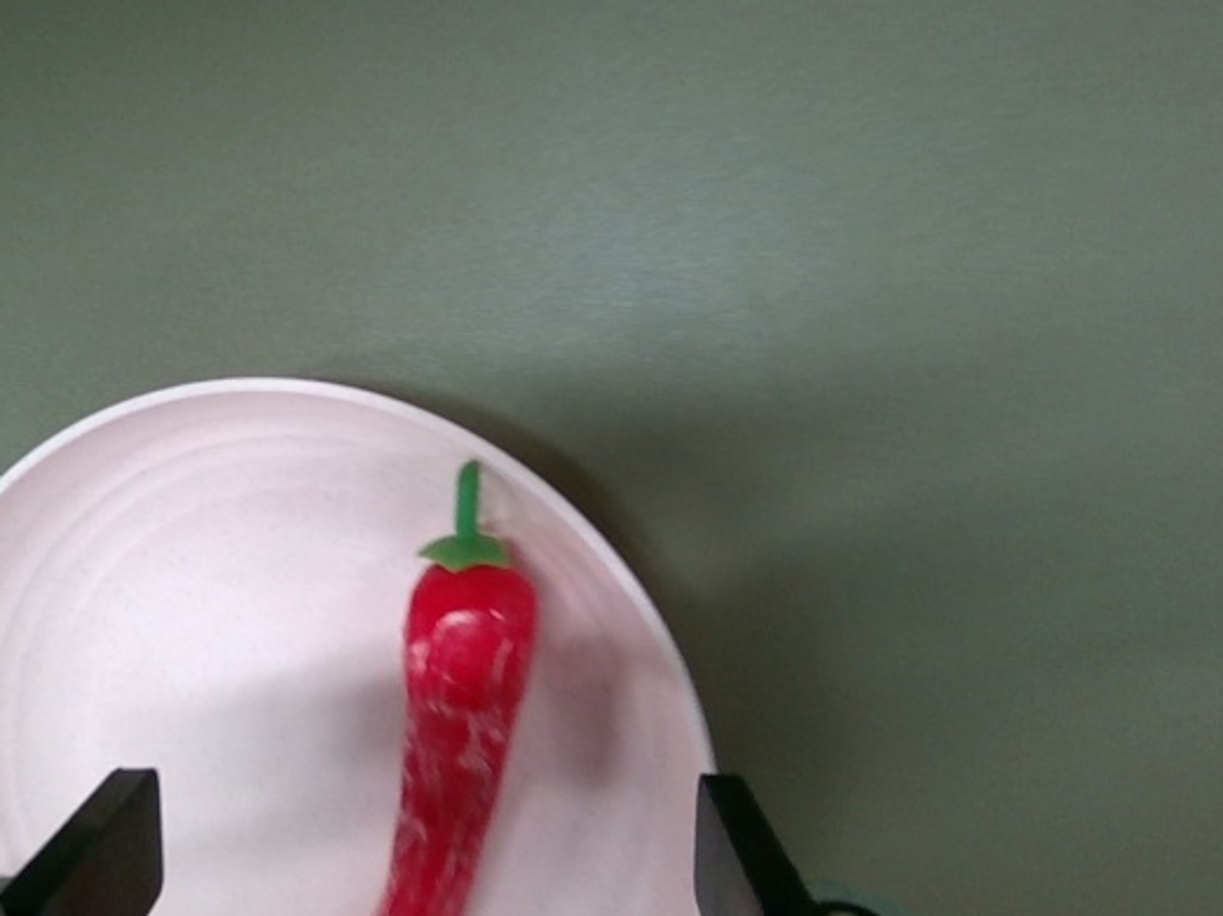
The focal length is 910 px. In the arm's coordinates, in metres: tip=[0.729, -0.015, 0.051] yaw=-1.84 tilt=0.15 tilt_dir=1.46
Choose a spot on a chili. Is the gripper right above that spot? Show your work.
Chili: pixel (448, 757)
Going straight down, the gripper lands at: (460, 727)
Gap right in the picture ≈ -0.003 m
Gap up in the picture ≈ -0.007 m
Picture right, in the arm's axes = (cos(yaw), sin(yaw)) = (cos(-1.84), sin(-1.84)) = (-0.266, -0.964)
Picture up, in the arm's axes = (-sin(yaw), cos(yaw)) = (0.964, -0.266)
Move = gap right × picture right + gap up × picture up = -0.003 × (-0.266, -0.964) + (-0.007) × (0.964, -0.266) = (-0.006, 0.005) m
Target = tip + move = (0.729, -0.015) + (-0.006, 0.005) = (0.723, -0.010) m
Distance to move = √((-0.006)² + 0.005²) = 0.008 m
Lined up (within 0.02 m)? 0.008 < 0.02, so yes
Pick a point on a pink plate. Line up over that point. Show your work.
Pink plate: pixel (155, 605)
Going straight down, the gripper lands at: (460, 727)
Gap right in the picture ≈ -0.081 m
Gap up in the picture ≈ 0.018 m
Picture right, in the arm's axes = (cos(yaw), sin(yaw)) = (cos(-1.84), sin(-1.84)) = (-0.266, -0.964)
Picture up, in the arm's axes = (-sin(yaw), cos(yaw)) = (0.964, -0.266)
Move = gap right × picture right + gap up × picture up = -0.081 × (-0.266, -0.964) + 0.018 × (0.964, -0.266) = (0.039, 0.073) m
Target = tip + move = (0.729, -0.015) + (0.039, 0.073) = (0.768, 0.058) m
Distance to move = √(0.039² + 0.073²) = 0.083 m
Lined up before the move (within 0.02 m)? 0.083 ≥ 0.02, so no
